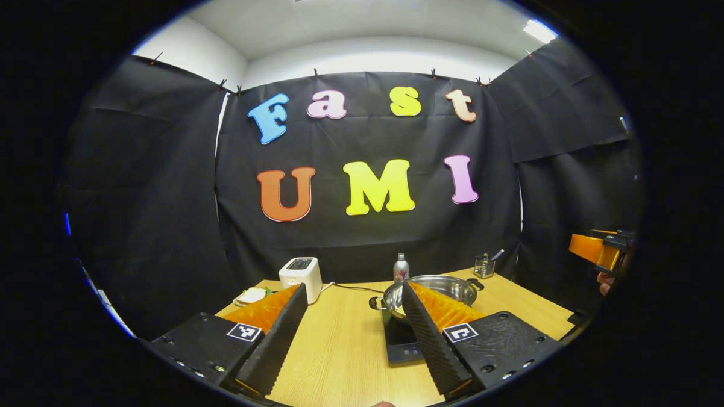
1. how much further back is the surface at [501, 242] compared to the flat black induction cooktop at pixel [400, 344]
52.3 cm.
2. What is the depth value of the light wooden table at pixel [343, 344]?
36.0 cm.
3. From where this photo was taken, how far away is the surface at [278, 223]?
89.7 cm.
4. What's the camera depth reading for the surface at [497, 210]?
86.4 cm.
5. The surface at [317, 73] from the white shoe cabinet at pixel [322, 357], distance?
No white shoe cabinet visible.
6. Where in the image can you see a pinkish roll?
Not in the image.
